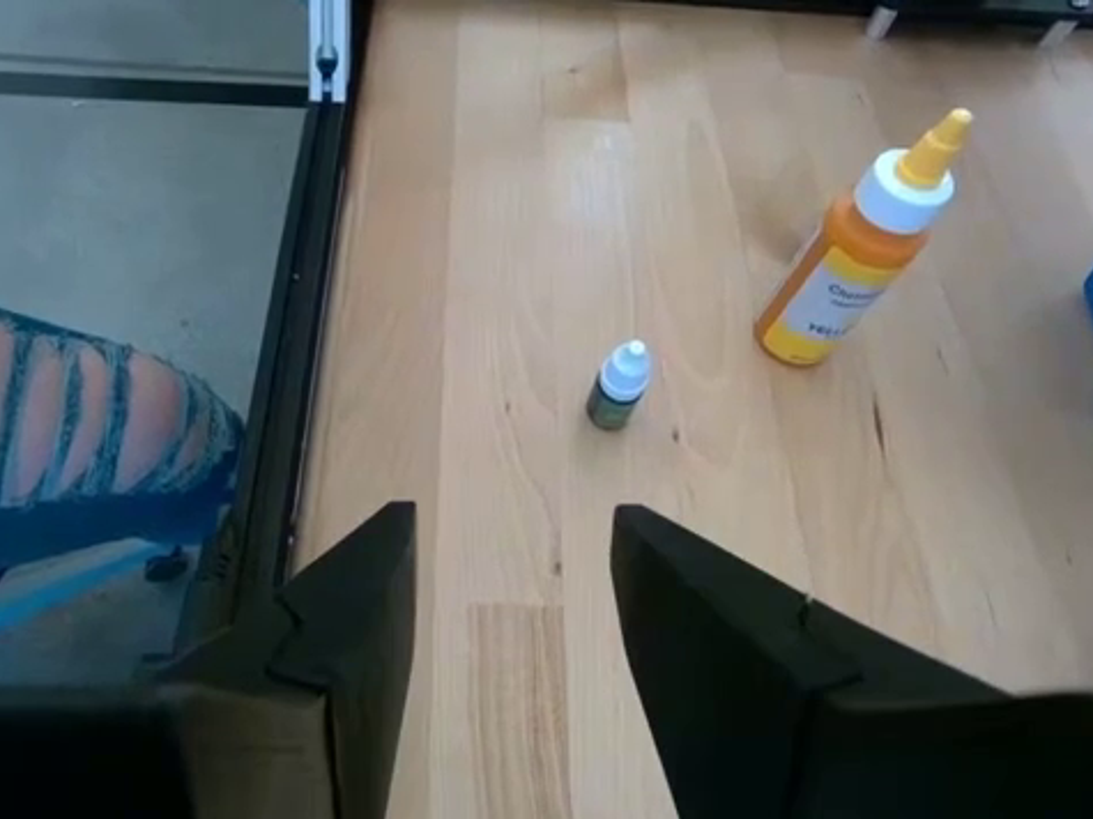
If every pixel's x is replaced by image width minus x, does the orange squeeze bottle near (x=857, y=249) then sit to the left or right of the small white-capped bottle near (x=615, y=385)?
left
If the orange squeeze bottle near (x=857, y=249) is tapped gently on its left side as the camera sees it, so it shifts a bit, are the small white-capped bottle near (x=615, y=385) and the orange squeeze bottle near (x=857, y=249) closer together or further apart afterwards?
further apart
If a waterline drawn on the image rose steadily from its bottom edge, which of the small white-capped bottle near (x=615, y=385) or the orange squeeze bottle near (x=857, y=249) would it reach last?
the orange squeeze bottle
